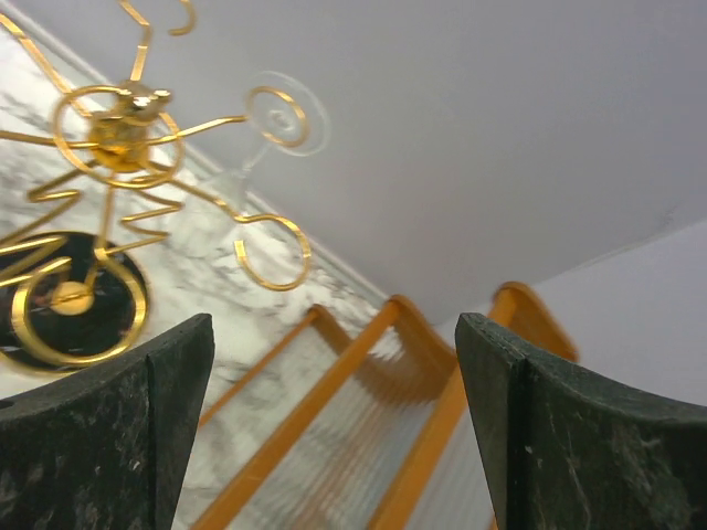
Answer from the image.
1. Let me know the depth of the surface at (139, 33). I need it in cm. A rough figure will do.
52 centimetres
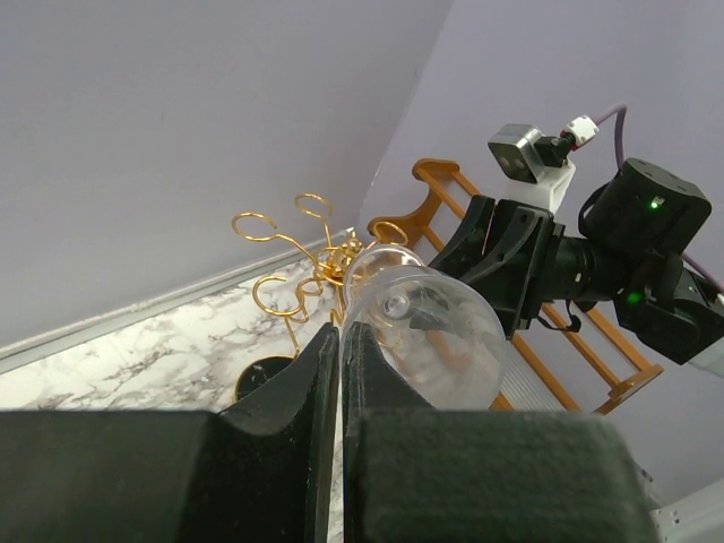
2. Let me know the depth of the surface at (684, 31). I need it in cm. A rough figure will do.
62 centimetres
